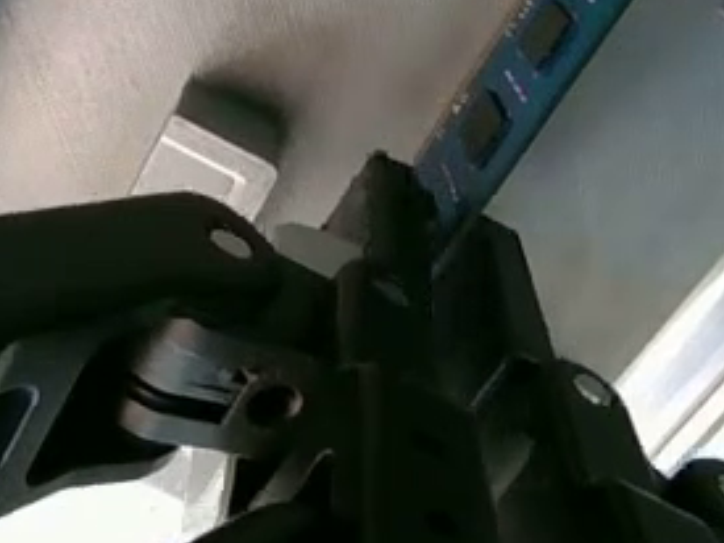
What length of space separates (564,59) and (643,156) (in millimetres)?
38

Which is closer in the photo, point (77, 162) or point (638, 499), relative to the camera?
point (638, 499)

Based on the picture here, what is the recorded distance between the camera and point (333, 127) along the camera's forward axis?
0.531 feet

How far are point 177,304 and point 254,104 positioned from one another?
61 millimetres

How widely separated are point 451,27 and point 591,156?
0.102 feet

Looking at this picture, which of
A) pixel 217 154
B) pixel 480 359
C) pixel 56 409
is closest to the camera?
pixel 56 409

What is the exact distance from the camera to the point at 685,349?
190mm

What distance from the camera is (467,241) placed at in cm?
15.0

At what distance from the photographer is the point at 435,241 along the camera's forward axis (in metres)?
0.147

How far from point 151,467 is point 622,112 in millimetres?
92

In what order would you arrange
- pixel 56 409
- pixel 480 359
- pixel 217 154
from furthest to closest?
pixel 217 154, pixel 480 359, pixel 56 409

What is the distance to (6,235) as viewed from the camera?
9.9cm

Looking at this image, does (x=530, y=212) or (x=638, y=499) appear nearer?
(x=638, y=499)

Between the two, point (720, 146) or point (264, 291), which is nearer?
point (264, 291)

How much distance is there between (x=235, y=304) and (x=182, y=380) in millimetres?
10

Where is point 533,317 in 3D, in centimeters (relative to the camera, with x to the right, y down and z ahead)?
(2.3, 0.6, 13.9)

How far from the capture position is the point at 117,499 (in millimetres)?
204

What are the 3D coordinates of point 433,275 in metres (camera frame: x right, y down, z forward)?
(0.010, 0.001, 0.146)

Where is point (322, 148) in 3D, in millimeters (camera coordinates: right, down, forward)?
(-6, -19, 164)

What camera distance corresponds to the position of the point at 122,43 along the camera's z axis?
0.155m

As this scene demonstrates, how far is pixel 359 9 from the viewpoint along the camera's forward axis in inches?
6.04

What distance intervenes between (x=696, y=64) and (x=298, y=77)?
6.0 cm

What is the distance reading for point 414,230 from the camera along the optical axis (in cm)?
14.1
